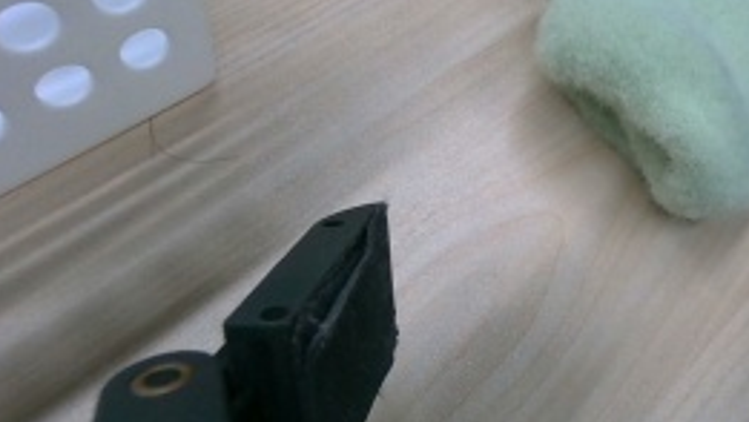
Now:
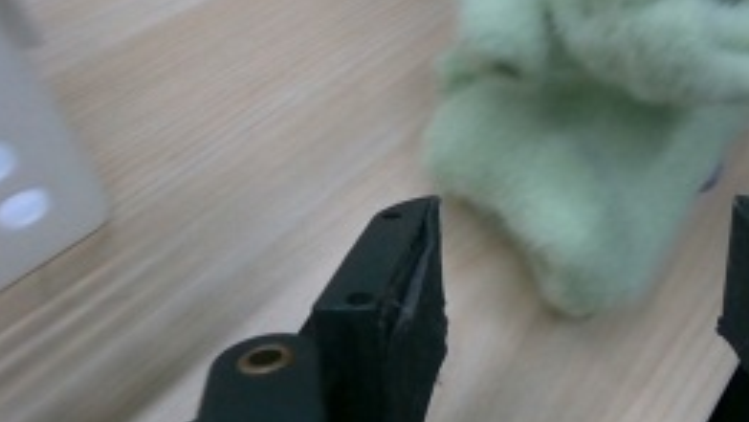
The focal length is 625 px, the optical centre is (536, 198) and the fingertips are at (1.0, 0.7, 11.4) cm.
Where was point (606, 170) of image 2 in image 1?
[734, 71]
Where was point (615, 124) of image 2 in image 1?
[741, 29]
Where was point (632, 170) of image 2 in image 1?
out of view
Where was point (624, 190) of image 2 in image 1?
[747, 95]
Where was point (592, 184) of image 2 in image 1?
[722, 81]
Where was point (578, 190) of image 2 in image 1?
[707, 86]
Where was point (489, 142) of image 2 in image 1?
[617, 29]
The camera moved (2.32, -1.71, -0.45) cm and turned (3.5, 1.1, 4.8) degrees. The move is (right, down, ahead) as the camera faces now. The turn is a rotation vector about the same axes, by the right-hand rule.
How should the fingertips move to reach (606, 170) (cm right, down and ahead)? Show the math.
Match in image 1: (734, 71)
Lens distortion: small
Without the rotation = (734, 71) rotated by (-3.5, -1.1, -4.8) degrees = (709, 96)
Parallax in x = 709 - 606 = 103 px
Pixels from centre = 709 - 536 = 173 px
Depth = (focal length * move right - pixels from centre * move ahead) / parallax = (625 * 2.32 - 173 * (-0.45)) / 103 = (1450 - (-77.85)) / 103 = 1527.85 / 103 = 14.8 cm
Right of the camera = (x - centre x) * depth / focal length = (606 - 536) * 14.8 / 625 = 1.7 cm
Down from the camera = (y - centre y) * depth / focal length = (170 - 198) * 14.8 / 625 = -0.7 cm
From the fingertips = (right, down, depth) - fingertips = (1.7, -0.7, 14.8) - (1.0, 0.7, 11.4) = (0.7, -1.4, 3.4) cm
Would the fingertips close on that exact spot? no
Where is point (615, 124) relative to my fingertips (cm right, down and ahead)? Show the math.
Match in image 1: (741, 29)
Lens distortion: small
Without the rotation = (741, 29) rotated by (-3.5, -1.1, -4.8) degrees = (712, 55)
Parallax in x = 712 - 615 = 97 px
Pixels from centre = 712 - 536 = 176 px
Depth = (focal length * move right - pixels from centre * move ahead) / parallax = (625 * 2.32 - 176 * (-0.45)) / 97 = (1450 - (-79.2)) / 97 = 1529.2 / 97 = 15.8 cm
Right of the camera = (x - centre x) * depth / focal length = (615 - 536) * 15.8 / 625 = 2.0 cm
Down from the camera = (y - centre y) * depth / focal length = (124 - 198) * 15.8 / 625 = -1.9 cm
From the fingertips = (right, down, depth) - fingertips = (2.0, -1.9, 15.8) - (1.0, 0.7, 11.4) = (1.0, -2.6, 4.4) cm
Would the fingertips close on that exact spot? no
